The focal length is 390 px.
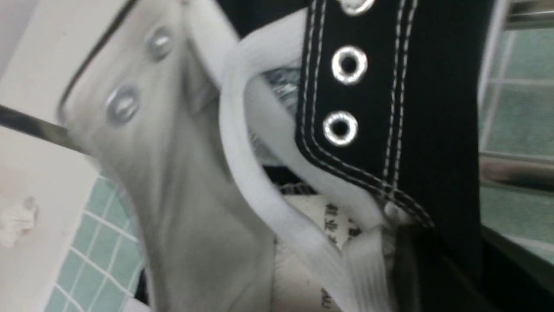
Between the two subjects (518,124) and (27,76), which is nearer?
(518,124)

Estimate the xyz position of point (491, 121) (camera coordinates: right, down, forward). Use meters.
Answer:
(0.109, -0.022, 0.208)

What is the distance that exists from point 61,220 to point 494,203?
0.479 metres

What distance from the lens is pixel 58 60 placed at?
2.271ft

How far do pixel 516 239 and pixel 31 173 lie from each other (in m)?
0.653

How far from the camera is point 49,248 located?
481 mm

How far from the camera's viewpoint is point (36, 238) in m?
0.515

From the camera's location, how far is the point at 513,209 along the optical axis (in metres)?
0.188

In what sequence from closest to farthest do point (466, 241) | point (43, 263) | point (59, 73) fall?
point (466, 241) → point (43, 263) → point (59, 73)

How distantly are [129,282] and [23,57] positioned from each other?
75.1 cm

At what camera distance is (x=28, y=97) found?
730mm

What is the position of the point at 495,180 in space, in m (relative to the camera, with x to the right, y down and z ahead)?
(0.101, 0.008, 0.190)

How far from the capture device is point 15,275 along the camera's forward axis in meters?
0.518

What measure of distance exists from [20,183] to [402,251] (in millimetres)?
694

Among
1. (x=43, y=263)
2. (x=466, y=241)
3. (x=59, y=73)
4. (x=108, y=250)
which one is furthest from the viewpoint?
(x=59, y=73)

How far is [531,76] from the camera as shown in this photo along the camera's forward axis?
0.666 ft

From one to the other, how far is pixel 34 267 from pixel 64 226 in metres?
0.072

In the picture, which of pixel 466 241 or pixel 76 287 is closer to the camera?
pixel 466 241

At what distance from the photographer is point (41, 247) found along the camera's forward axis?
49.7cm

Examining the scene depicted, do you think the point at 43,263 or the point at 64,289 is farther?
the point at 43,263

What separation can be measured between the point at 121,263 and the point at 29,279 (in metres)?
0.219

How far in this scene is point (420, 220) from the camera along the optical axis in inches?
3.77

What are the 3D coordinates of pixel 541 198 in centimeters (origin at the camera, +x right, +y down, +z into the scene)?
(11.9, 1.6, 18.3)
